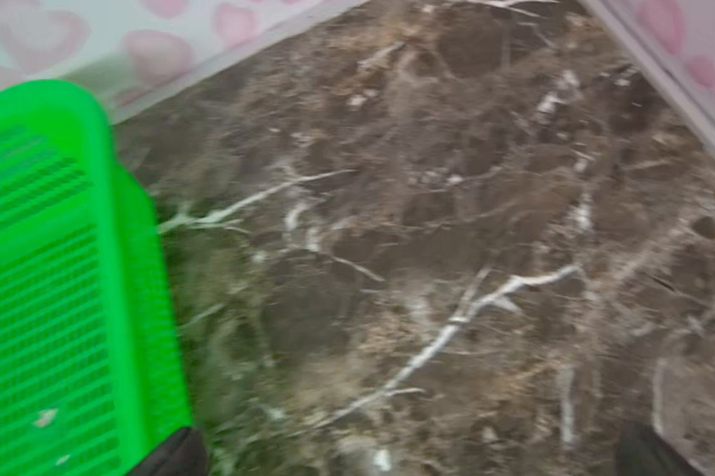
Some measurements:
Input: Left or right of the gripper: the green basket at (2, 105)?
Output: Left
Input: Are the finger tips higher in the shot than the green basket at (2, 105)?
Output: No
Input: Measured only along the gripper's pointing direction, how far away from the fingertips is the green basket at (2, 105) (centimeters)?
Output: 23.3 cm
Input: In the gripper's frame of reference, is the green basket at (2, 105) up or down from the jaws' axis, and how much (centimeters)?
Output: Up by 1.6 cm
